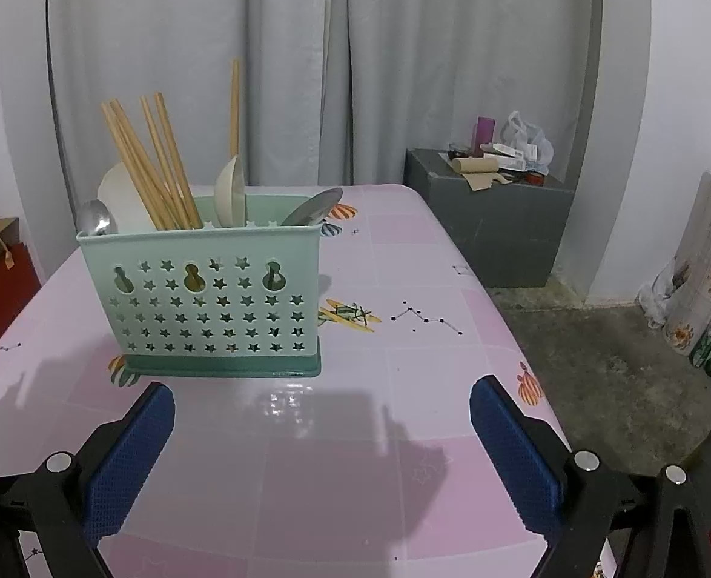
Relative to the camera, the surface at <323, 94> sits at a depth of 0.969 metres.
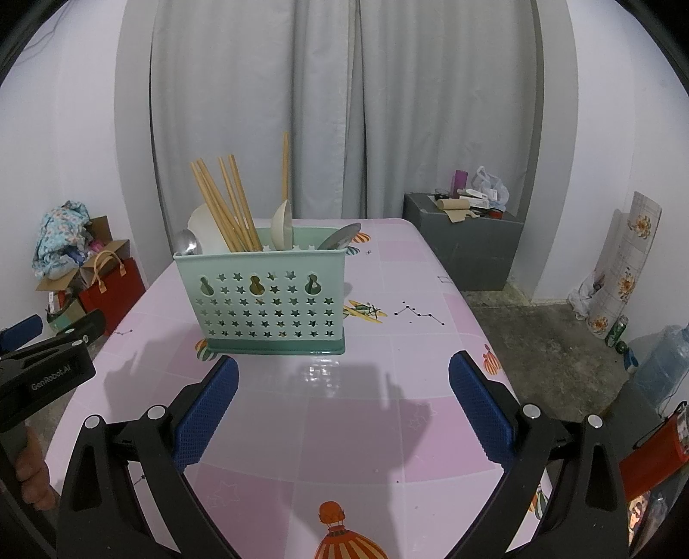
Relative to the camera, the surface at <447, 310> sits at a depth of 0.382 metres.
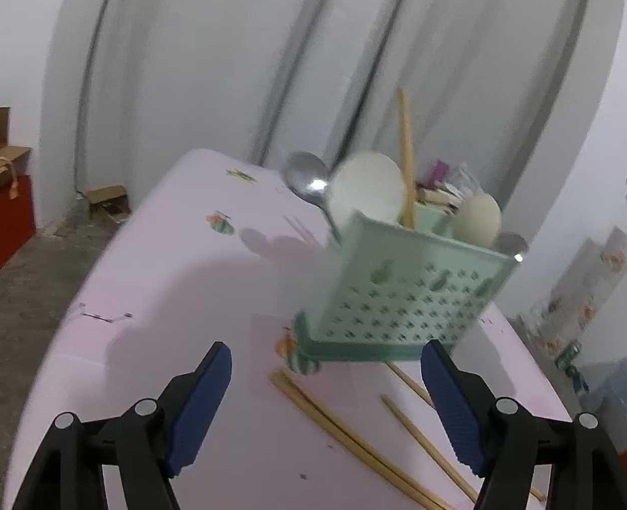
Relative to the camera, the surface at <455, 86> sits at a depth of 1.127 metres.
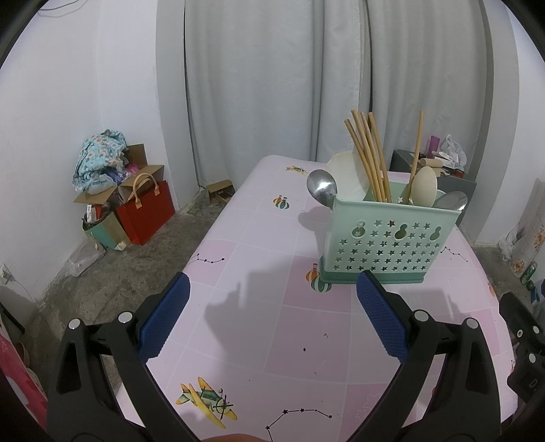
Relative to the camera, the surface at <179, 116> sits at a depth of 1.067 metres.
